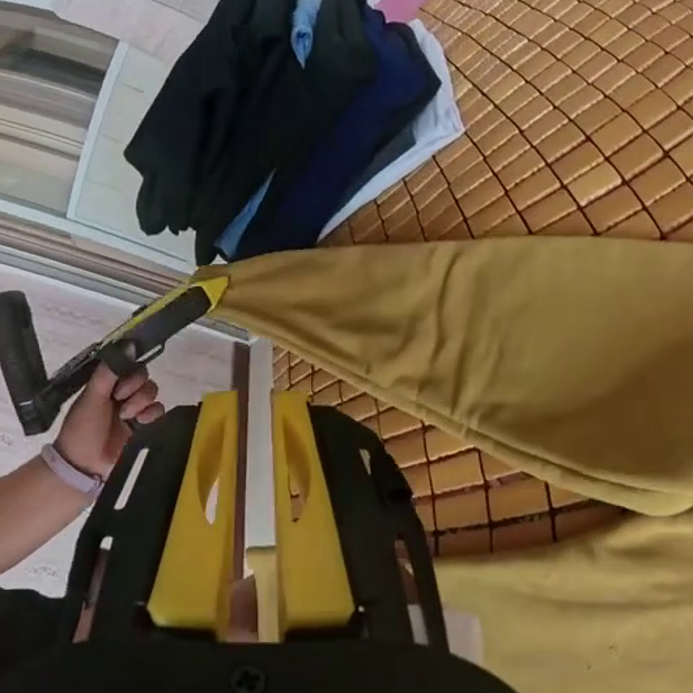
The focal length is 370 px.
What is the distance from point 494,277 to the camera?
0.282 m

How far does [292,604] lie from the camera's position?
55 millimetres

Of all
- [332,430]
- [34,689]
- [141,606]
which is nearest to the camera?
[34,689]

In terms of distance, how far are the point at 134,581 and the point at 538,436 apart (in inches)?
9.33

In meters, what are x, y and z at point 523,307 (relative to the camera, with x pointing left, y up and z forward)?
(-0.130, 0.030, 0.261)

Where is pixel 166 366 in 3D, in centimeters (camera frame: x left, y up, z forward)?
(73.6, -7.2, 139.3)

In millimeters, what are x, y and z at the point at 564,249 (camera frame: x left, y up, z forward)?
(-160, 72, 248)

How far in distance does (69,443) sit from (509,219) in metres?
0.405

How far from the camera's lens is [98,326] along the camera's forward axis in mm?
1249

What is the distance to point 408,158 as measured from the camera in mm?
380

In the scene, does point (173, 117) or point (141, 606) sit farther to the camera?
point (173, 117)

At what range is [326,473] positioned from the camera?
0.085 metres

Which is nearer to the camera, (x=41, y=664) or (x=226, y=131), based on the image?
(x=41, y=664)

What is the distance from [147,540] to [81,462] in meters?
0.243

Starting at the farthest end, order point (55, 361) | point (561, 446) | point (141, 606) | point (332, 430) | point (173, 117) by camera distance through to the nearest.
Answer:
point (55, 361)
point (173, 117)
point (561, 446)
point (332, 430)
point (141, 606)

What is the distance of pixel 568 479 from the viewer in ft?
0.649

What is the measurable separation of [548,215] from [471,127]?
0.493 ft

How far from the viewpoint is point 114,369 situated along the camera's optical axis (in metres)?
0.232

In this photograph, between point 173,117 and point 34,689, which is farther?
point 173,117

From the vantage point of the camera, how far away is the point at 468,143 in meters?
0.353

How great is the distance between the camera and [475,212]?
32.7cm
